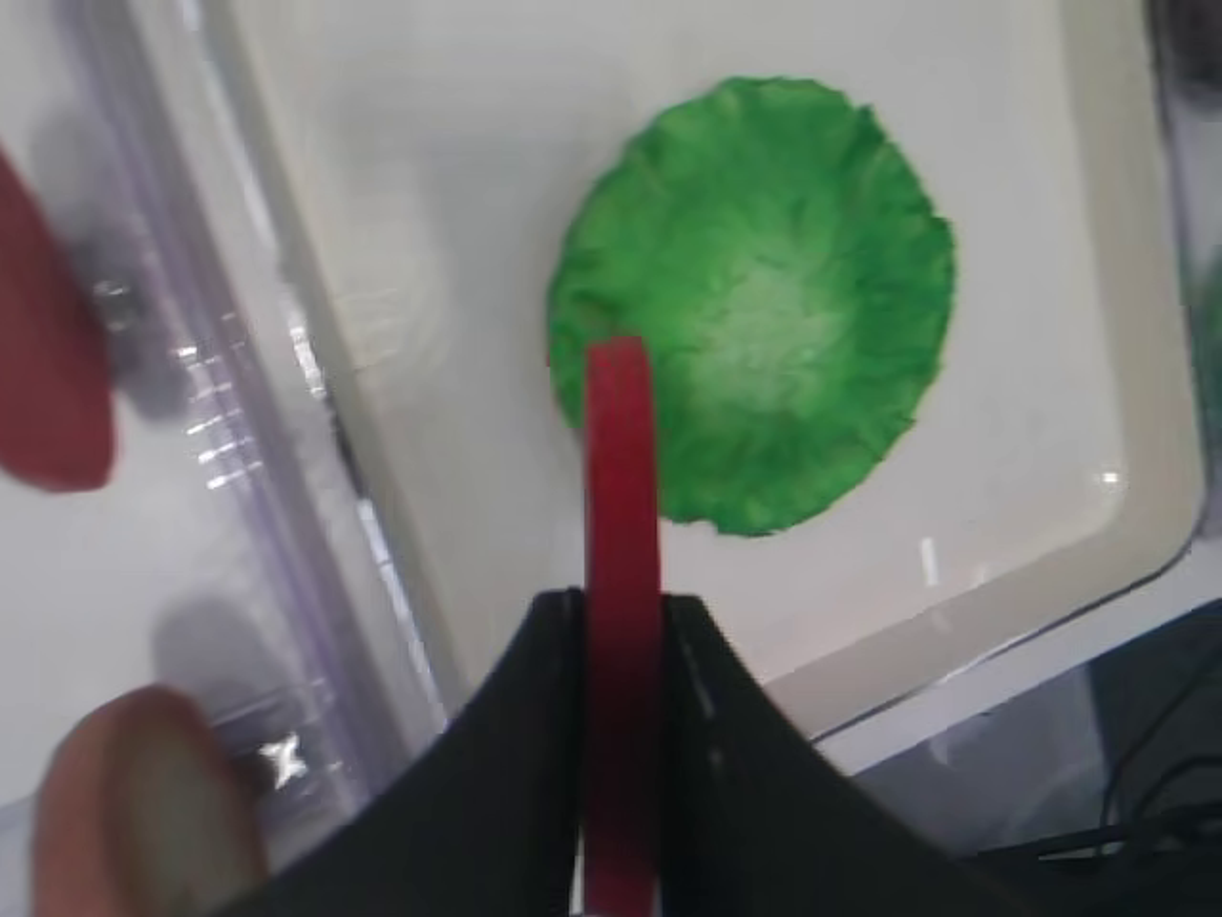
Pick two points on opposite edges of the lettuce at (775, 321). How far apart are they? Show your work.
Physical size ~ 11.5 cm
Edges: (615, 164), (897, 441)
Size in pixels = sqrt((897 - 615)**2 + (441 - 164)**2) = 395 px
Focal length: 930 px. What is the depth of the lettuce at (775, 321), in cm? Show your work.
Distance from the camera = focal length * physical size / size in pixels = 930 * 11.5 / 395 = 27.1 cm
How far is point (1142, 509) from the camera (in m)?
0.32
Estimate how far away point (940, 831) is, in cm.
32.3
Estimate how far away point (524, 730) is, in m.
0.08
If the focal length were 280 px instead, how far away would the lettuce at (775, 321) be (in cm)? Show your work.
Distance from the camera = focal length * physical size / size in pixels = 280 * 11.5 / 395 = 8.2 cm
